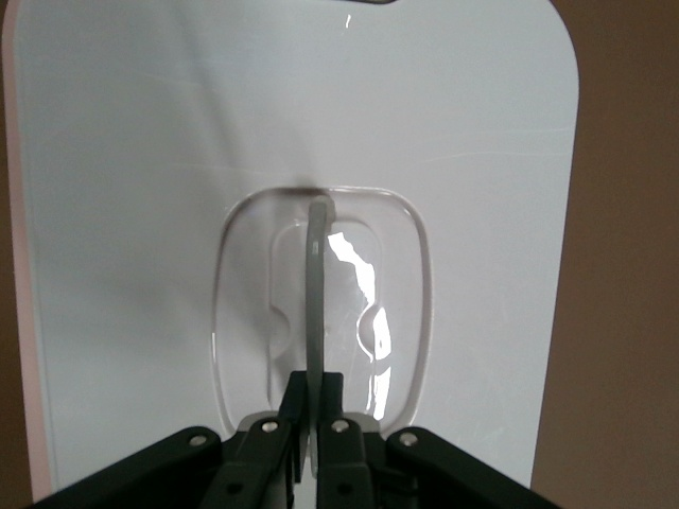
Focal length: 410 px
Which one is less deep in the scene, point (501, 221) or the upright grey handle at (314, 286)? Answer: Going with the upright grey handle at (314, 286).
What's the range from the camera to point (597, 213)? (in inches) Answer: About 14 inches.
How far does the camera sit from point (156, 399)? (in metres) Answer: 0.20 metres or so.
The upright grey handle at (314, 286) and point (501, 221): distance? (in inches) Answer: Around 6 inches.
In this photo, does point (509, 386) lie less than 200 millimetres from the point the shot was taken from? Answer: nope
